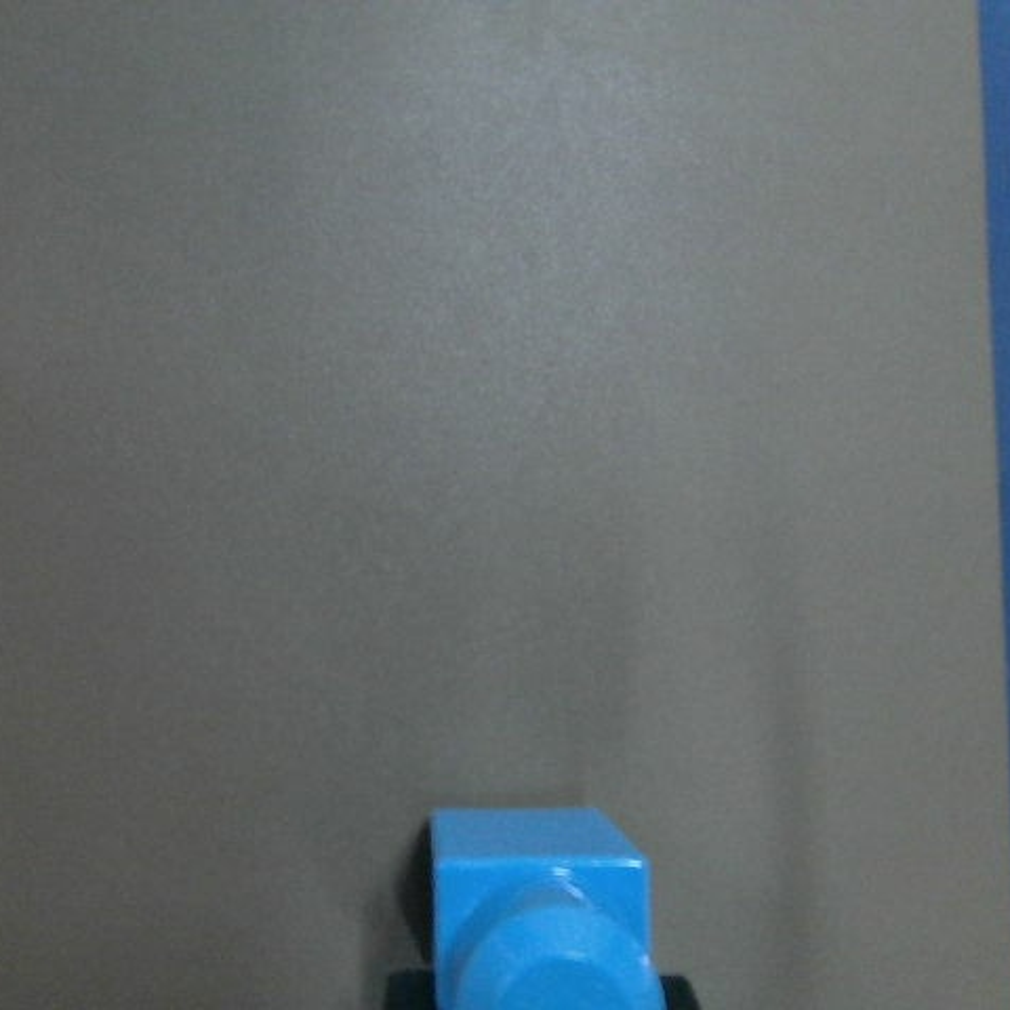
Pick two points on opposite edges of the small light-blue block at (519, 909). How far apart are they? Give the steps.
True size ≈ 3.3 cm
Endpoints: (435, 911), (648, 908)
Size in the image = √((648 − 435)² + (911 − 908)²) = 213 px
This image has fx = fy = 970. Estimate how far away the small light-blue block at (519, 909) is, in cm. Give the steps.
Depth = focal length × true size ÷ size in the image = 970 × 3.3 ÷ 213 = 15.0 cm
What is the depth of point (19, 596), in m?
0.179
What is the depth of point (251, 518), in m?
0.186
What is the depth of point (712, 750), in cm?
18.9
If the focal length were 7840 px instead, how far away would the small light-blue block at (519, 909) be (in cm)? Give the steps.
Depth = focal length × true size ÷ size in the image = 7840 × 3.3 ÷ 213 = 121.5 cm
